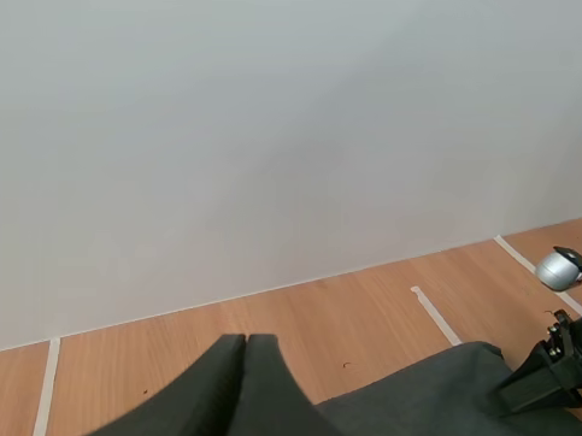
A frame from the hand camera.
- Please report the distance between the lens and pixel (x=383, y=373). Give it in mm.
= 489
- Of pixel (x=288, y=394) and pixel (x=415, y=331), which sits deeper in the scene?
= pixel (x=415, y=331)
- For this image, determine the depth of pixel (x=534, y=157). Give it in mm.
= 621
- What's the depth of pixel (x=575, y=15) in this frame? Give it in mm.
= 528
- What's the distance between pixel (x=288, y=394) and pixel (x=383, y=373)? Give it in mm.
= 437
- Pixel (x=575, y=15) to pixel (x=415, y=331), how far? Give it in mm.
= 403
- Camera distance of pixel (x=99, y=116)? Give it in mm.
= 445
